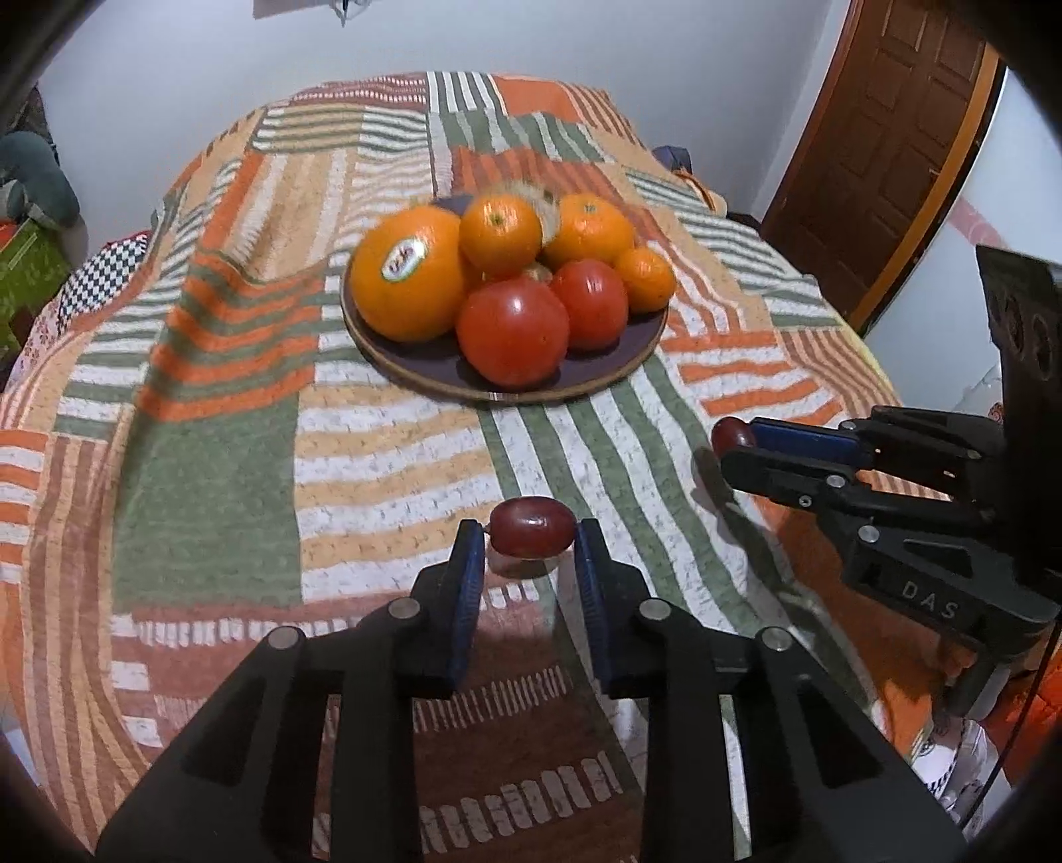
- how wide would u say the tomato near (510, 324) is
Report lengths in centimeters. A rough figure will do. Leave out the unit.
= 5
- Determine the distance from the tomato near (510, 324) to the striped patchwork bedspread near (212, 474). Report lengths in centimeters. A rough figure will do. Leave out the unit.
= 15
